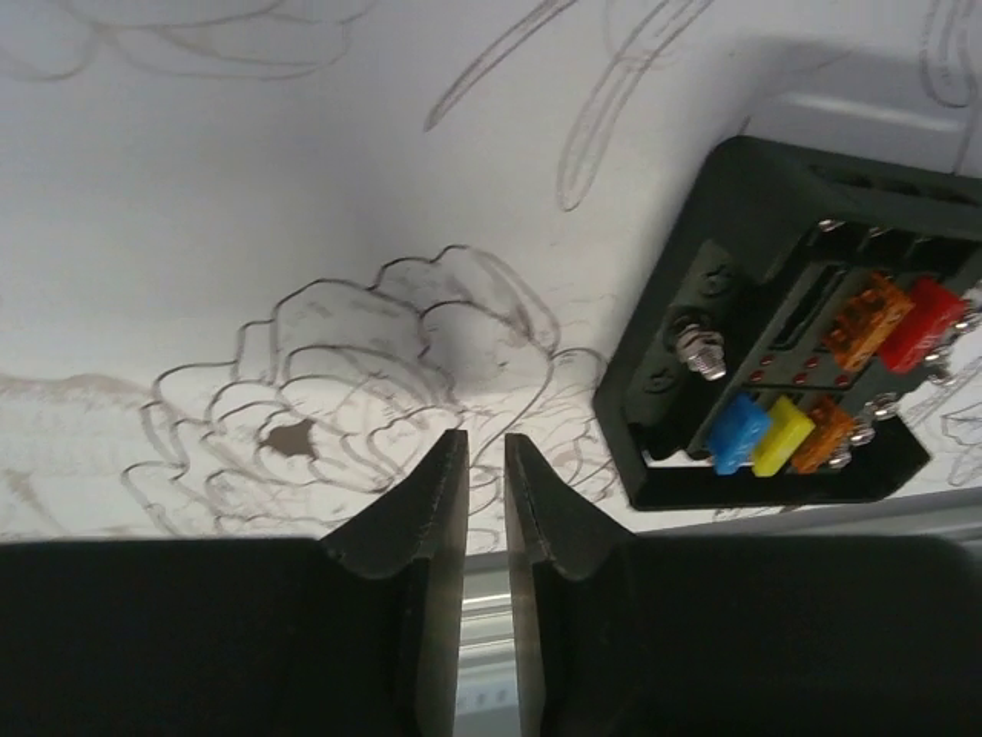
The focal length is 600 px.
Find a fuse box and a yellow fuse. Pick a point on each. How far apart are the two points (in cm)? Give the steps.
Fuse box: pixel (803, 303), depth ≈ 12.3 cm
Yellow fuse: pixel (792, 426), depth ≈ 14.2 cm
Difference across the image ≈ 2.8 cm
Depth difference = 14.2 - 12.3 = 1.9 cm
Distance = sqrt(difference across the image^2 + depth difference^2) = sqrt(2.8^2 + 1.9^2) = 3.4 cm
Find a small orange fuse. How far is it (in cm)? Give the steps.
Position in the image: (870, 313)
Edge pixels: (834, 359), (895, 286)
Size in the image = sqrt((895 - 834)^2 + (359 - 286)^2) = 95 px
Physical size ≈ 1.9 cm
Depth = focal length * physical size / size in the image = 600 * 1.9 / 95 = 12.0 cm
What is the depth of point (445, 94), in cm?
10.6
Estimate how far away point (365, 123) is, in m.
0.107
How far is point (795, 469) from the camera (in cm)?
16.0
